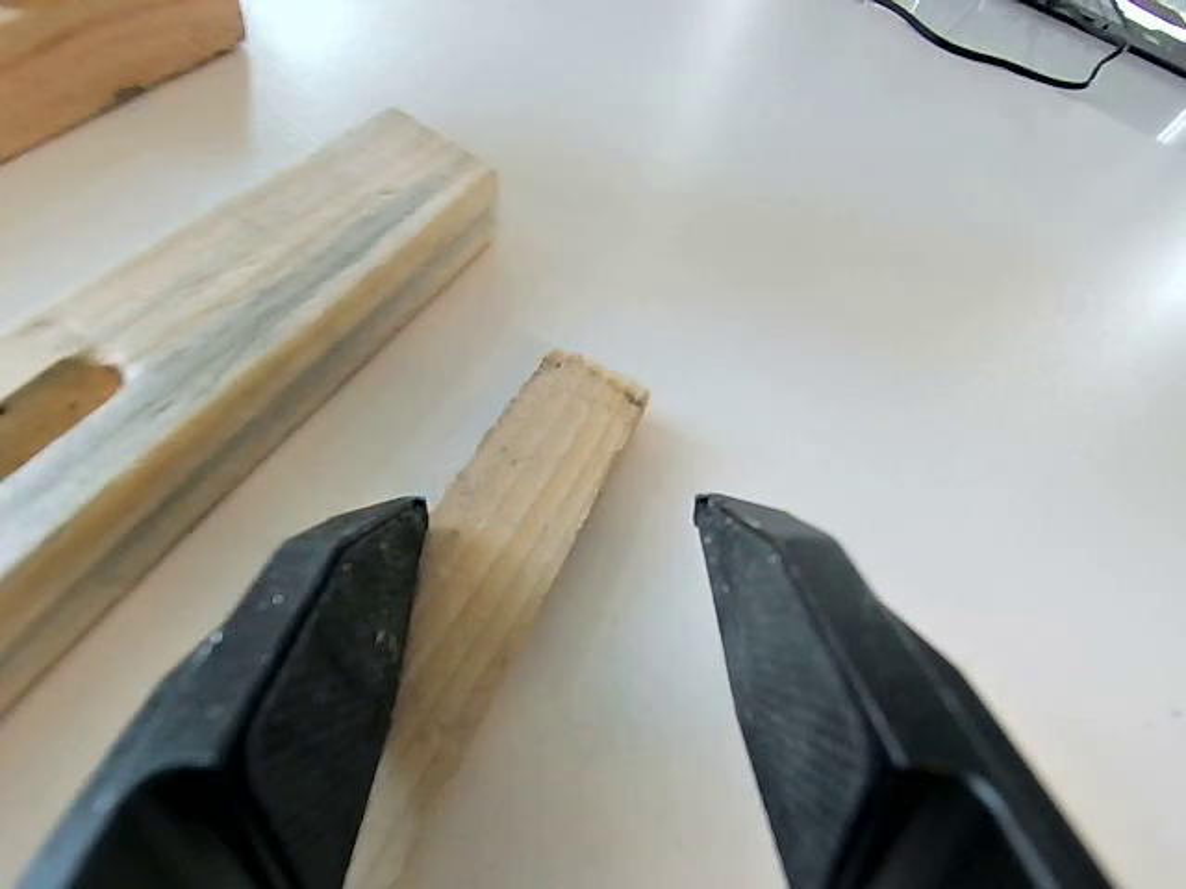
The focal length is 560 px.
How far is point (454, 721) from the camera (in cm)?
8.5
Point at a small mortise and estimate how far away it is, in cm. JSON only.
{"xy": [71, 388], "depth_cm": 9.2}
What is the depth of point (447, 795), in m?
0.09
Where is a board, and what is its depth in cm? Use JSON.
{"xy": [188, 360], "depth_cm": 9.8}
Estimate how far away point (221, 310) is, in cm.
10.5
